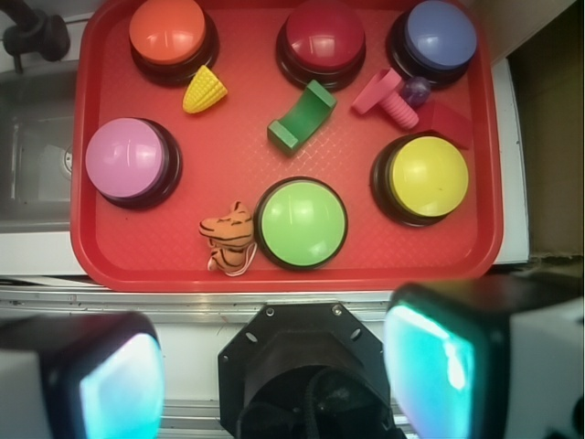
Question: In this picture, how far from the camera is the small yellow toy corn cob @ (204, 91)?
Answer: Roughly 0.263 m.

Question: Depth to the spot at (89, 165), please.
Answer: Roughly 0.250 m.

Question: Find the distance between the spot at (167, 53) and the camera.
Answer: Roughly 0.257 m.

Question: 0.2 m — is the yellow button @ (427, 176) closer than that to the camera? (yes/no)
Answer: No.

Question: what is distance between the yellow button @ (427, 176) and the small yellow toy corn cob @ (204, 91)
Answer: Roughly 0.209 m.

Question: Tell me the distance from the viewpoint to the spot at (158, 108).
Answer: Roughly 0.286 m.

Question: What depth does the camera see the red tray @ (164, 260) at?
Answer: Roughly 0.278 m.

Question: Depth to the spot at (270, 212), please.
Answer: Roughly 0.250 m.

